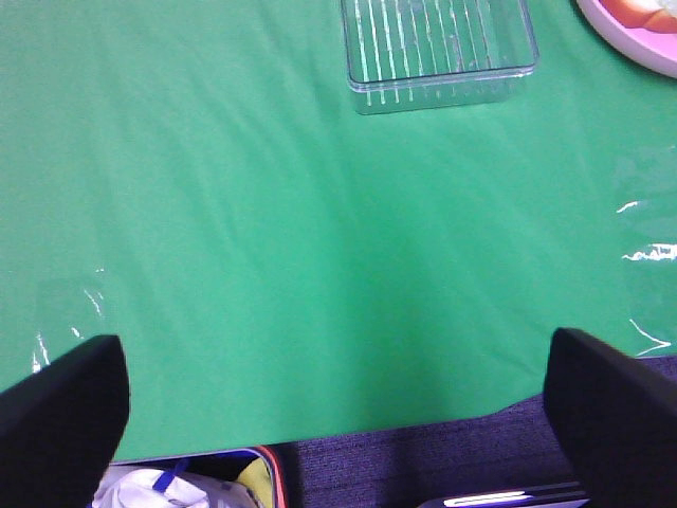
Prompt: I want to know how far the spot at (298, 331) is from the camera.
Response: around 13.9in

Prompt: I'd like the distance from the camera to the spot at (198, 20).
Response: around 16.9in

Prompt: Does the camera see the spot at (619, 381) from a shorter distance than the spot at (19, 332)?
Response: yes

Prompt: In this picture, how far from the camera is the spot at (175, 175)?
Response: around 15.3in

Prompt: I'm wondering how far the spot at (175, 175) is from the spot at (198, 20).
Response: around 5.4in

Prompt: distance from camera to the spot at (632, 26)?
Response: around 16.2in

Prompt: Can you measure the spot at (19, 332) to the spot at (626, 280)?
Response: around 16.3in

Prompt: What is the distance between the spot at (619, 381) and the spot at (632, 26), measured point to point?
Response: around 16.1in

